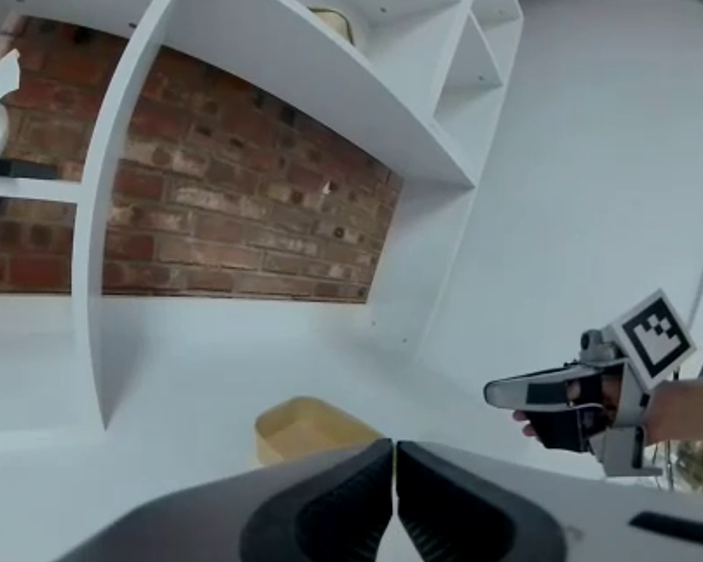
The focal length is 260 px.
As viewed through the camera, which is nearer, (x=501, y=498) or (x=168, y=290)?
(x=501, y=498)

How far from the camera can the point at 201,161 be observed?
1.669 ft

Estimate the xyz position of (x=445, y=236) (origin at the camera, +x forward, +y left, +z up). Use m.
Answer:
(0.701, -0.257, 0.128)

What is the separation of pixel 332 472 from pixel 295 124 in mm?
716

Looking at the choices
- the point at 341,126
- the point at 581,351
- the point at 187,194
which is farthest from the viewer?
the point at 341,126

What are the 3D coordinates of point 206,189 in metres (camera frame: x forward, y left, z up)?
(0.534, 0.308, 0.197)

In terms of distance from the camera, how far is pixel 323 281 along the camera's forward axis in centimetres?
84.4

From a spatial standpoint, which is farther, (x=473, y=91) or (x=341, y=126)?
(x=473, y=91)

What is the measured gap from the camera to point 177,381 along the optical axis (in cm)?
36.3

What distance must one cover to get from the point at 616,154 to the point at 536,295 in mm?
552

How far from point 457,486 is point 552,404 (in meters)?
0.187

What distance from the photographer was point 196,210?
0.533m

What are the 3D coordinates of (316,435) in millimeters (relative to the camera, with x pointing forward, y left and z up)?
(335, 54, -214)

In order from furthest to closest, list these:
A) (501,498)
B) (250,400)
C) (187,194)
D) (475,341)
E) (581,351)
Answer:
(475,341), (187,194), (250,400), (581,351), (501,498)

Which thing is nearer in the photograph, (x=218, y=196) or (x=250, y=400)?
(x=250, y=400)

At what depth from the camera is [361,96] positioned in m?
0.414

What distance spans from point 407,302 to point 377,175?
433 millimetres

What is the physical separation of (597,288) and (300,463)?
85.9cm

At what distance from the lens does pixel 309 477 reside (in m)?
0.068

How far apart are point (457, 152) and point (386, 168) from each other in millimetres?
361

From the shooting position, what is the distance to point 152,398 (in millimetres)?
309

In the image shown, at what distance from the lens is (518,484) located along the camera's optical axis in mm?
54

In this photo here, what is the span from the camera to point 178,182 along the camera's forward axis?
491 millimetres
